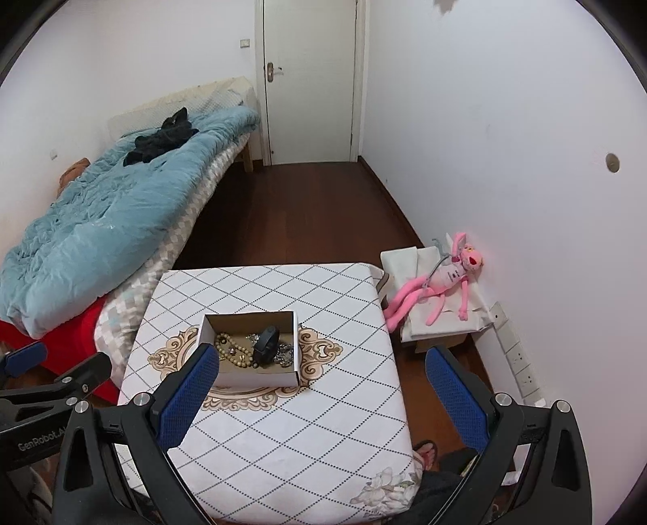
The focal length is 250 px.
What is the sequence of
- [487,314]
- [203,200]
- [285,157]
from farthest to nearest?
[285,157]
[203,200]
[487,314]

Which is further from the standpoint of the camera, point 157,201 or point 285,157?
point 285,157

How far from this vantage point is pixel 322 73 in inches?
65.22

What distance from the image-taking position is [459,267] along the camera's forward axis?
2.701 ft

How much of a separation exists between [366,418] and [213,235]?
4.666ft

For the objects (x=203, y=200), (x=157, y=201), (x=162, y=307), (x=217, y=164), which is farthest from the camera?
(x=217, y=164)

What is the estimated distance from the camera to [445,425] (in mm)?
710

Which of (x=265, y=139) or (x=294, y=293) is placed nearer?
(x=294, y=293)

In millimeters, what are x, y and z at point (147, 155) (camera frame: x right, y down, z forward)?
(-1089, -750, 1151)

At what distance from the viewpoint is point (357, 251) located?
54.29 inches

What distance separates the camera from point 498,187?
0.646 m

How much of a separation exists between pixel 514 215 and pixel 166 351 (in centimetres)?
101.8

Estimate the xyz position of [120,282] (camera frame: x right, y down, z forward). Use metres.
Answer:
(-0.548, 0.022, 0.519)

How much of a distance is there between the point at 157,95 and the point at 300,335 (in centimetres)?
254.1

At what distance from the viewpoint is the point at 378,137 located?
5.656 ft

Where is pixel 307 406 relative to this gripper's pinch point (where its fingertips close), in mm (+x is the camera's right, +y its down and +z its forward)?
(-26, 192, 260)

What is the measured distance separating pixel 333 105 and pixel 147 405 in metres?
2.431

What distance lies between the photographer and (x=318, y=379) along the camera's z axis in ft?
1.401

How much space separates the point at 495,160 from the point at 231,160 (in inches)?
55.53

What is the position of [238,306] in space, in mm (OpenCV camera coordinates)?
(-186, 71, 540)

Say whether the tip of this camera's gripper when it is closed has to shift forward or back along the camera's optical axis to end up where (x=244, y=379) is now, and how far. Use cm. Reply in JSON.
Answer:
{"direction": "forward", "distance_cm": 24.9}

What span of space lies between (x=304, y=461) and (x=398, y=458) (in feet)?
0.509

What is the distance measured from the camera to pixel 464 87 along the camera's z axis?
65.3 centimetres

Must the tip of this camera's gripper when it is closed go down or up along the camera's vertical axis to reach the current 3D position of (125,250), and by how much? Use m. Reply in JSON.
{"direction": "up", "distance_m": 0.103}

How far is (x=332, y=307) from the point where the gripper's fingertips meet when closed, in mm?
415

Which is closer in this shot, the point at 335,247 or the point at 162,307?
the point at 162,307

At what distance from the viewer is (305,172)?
2.153m
